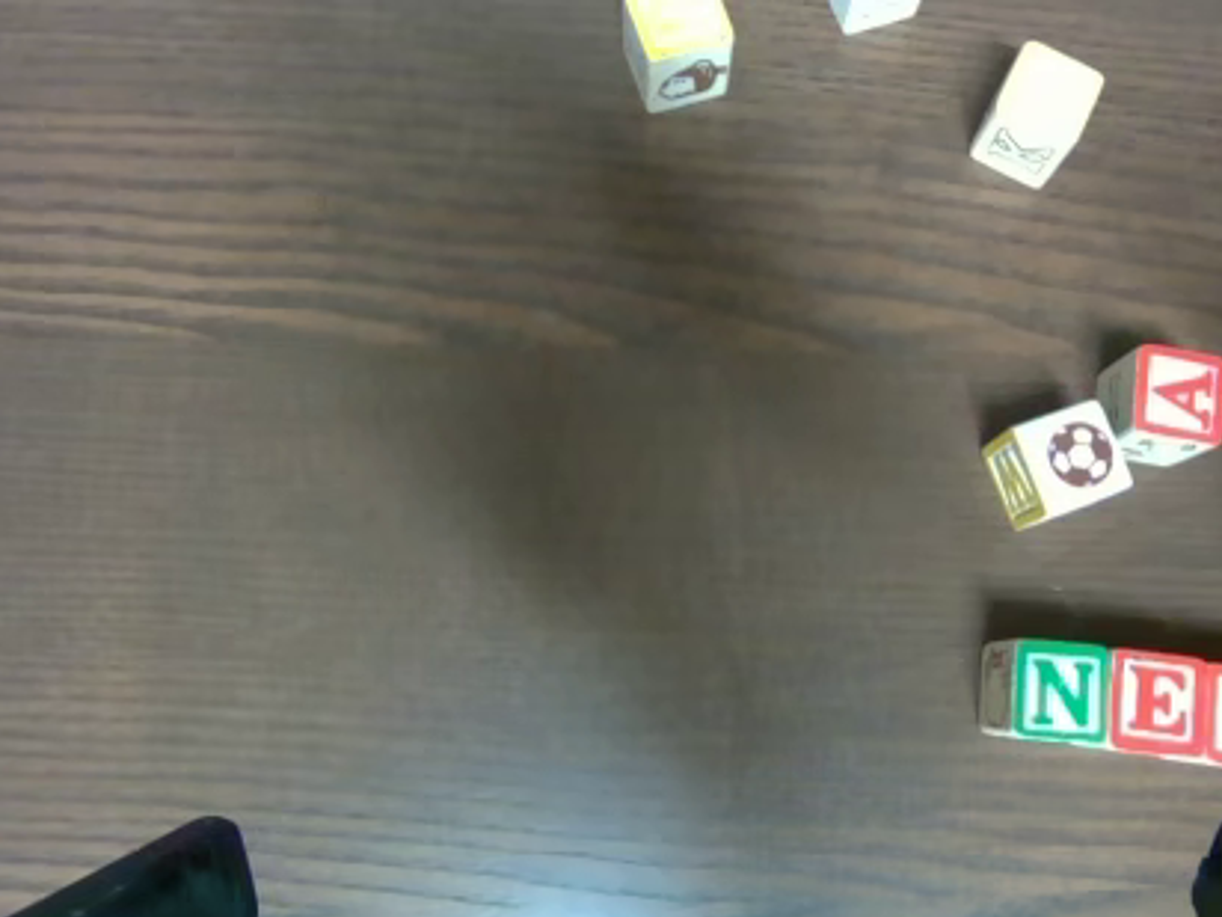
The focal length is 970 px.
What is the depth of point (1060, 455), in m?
0.30
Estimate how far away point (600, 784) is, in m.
0.30
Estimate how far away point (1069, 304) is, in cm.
34.1
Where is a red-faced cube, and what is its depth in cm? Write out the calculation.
Position in the image: (1167, 384)
Edge pixels: (1162, 348), (1162, 464)
Size in pixels = 464 - 348 = 116 px
True size ≈ 3.8 cm
Depth = focal length · true size / size in pixels = 970 · 3.8 / 116 = 31.8 cm
